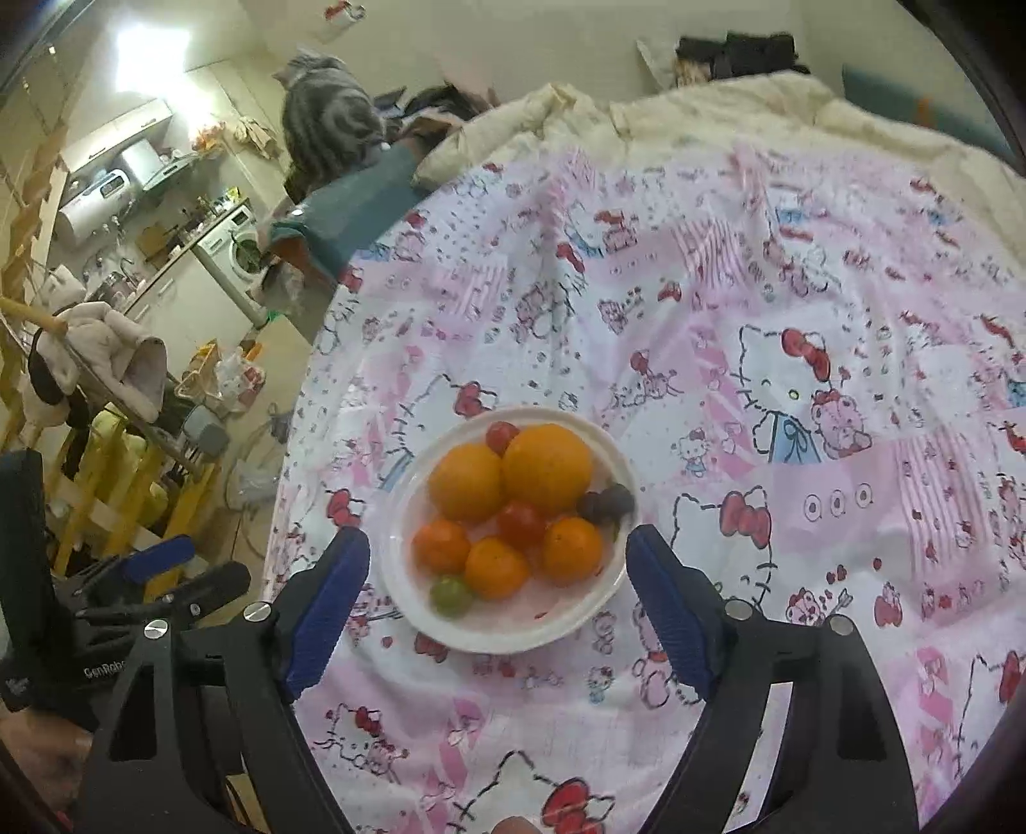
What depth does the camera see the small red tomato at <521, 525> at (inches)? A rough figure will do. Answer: Approximately 10 inches
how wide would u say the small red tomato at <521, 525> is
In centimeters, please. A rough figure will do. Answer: Approximately 3 centimeters
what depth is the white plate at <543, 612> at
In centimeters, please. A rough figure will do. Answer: Approximately 24 centimeters
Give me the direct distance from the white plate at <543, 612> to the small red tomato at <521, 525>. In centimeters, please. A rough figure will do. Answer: Approximately 6 centimeters
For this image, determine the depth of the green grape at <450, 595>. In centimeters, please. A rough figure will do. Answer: Approximately 25 centimeters
